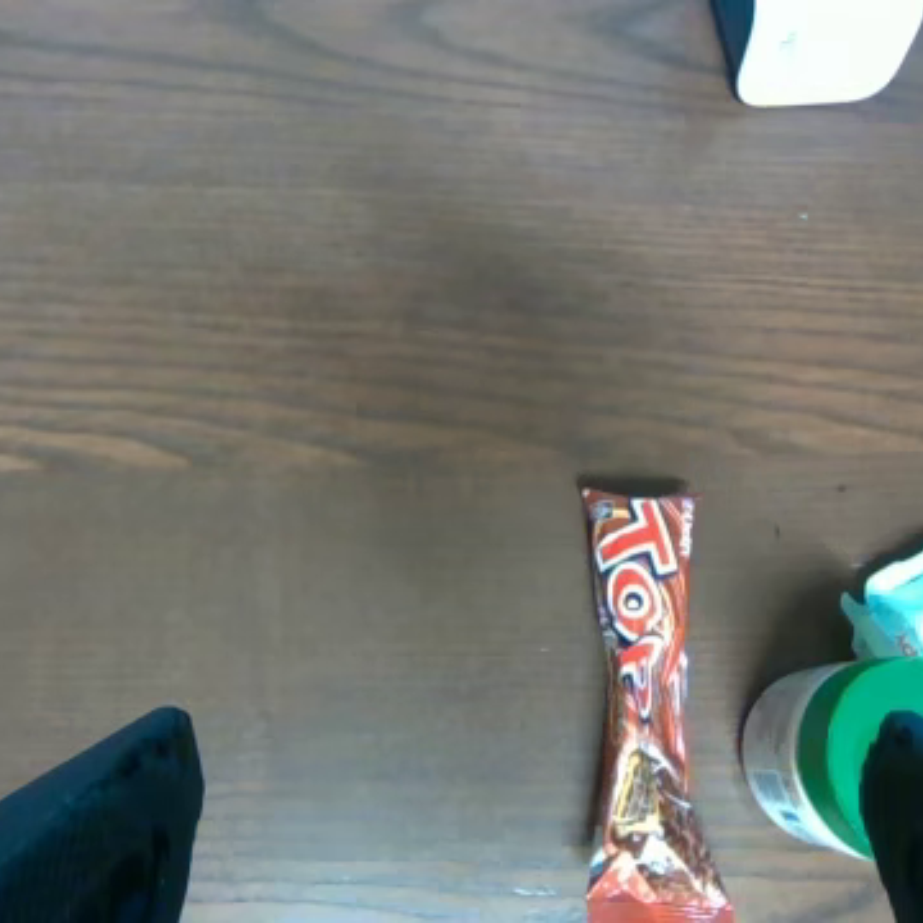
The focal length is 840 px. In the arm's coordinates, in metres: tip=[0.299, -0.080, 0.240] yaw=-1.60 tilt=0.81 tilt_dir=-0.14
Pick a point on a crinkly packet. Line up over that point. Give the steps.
Crinkly packet: at (655, 880)
Spot straight below the gripper: (452, 759)
Error right in the picture ≈ 0.071 m
Error up in the picture ≈ -0.040 m
Picture right, in the arm's axes = (cos(yaw), sin(yaw)) = (cos(-1.60), sin(-1.60)) = (-0.029, -1.000)
Picture up, in the arm's axes = (-sin(yaw), cos(yaw)) = (1.000, -0.029)
Move = error right × picture right + error up × picture up = 0.071 × (-0.029, -1.000) + (-0.040) × (1.000, -0.029) = (-0.042, -0.070) m
Goal = tip + move = (0.299, -0.080) + (-0.042, -0.070) = (0.257, -0.150) m
Distance to move = √((-0.042)² + (-0.070)²) = 0.082 m
Lined up already (within 0.02 m)? 0.082 ≥ 0.02, so no
